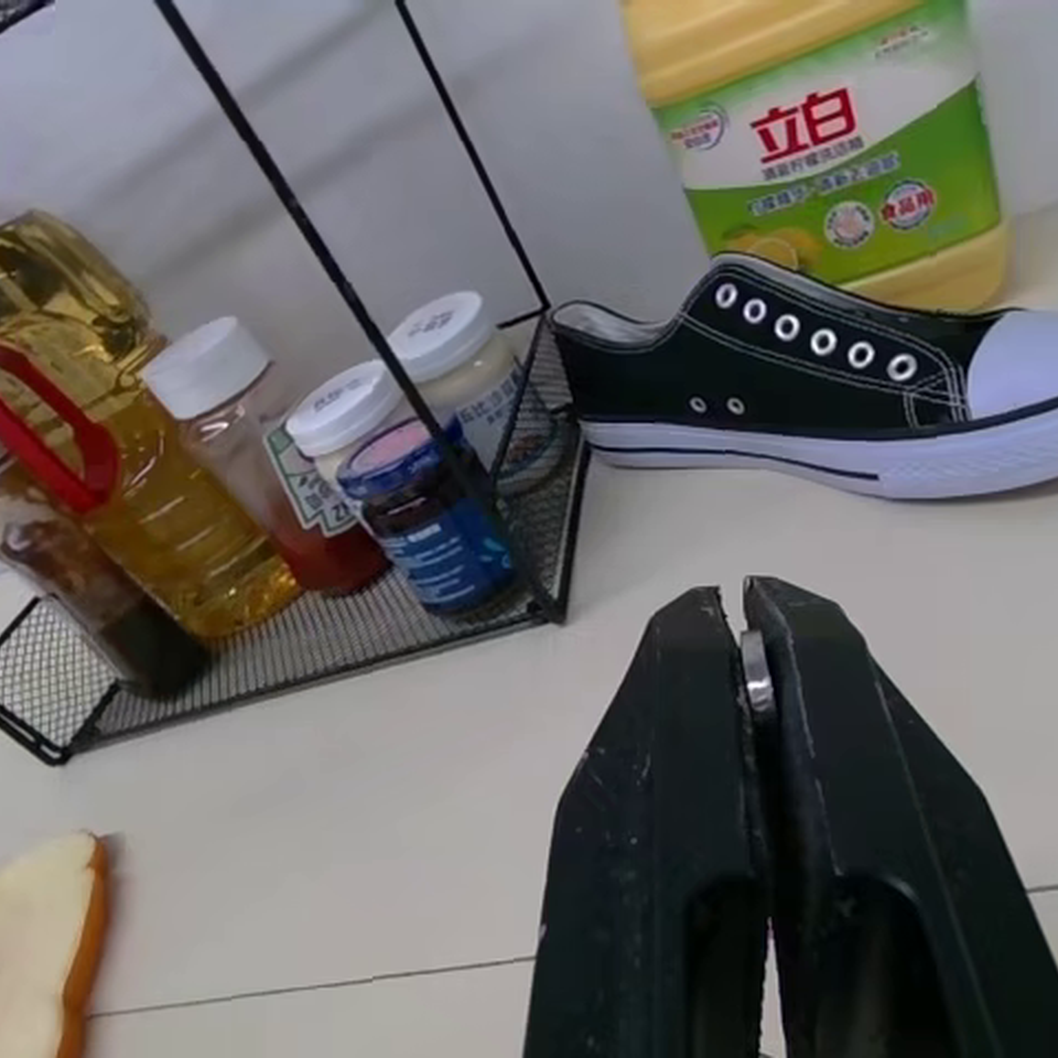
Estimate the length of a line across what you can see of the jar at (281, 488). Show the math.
True size ≈ 14.7 cm
Edges: (186, 335), (345, 592)
Apparent size = √((345 - 186)² + (592 - 335)²) = 302 px
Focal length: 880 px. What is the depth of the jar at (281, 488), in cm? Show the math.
Distance = focal length · true size / apparent size = 880 · 14.7 / 302 = 42.8 cm
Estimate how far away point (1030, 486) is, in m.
0.32
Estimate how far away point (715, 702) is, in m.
0.07
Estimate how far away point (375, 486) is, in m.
0.36
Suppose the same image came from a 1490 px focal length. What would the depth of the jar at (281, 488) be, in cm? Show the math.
Distance = focal length · true size / apparent size = 1490 · 14.7 / 302 = 72.5 cm
